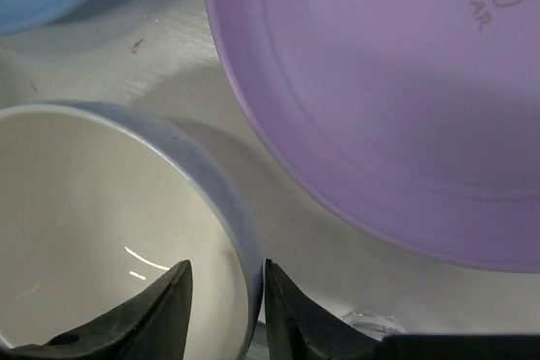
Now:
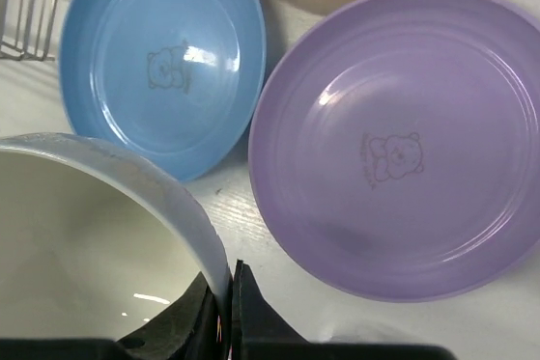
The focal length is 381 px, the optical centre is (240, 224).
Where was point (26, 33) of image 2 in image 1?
out of view
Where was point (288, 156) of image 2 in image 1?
out of view
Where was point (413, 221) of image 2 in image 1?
out of view
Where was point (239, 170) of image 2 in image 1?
out of view
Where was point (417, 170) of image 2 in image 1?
out of view
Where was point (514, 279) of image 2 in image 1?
out of view
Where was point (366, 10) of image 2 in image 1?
out of view
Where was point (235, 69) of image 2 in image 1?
out of view
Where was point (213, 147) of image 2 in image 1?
out of view
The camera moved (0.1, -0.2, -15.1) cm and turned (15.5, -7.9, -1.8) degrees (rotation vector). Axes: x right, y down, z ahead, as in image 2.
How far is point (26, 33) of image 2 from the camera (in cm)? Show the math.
Same point in image 1: out of view, so can't triangulate
Depth ≈ 38.7 cm
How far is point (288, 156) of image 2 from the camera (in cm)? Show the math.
Same point in image 1: out of view, so can't triangulate
Depth ≈ 29.0 cm
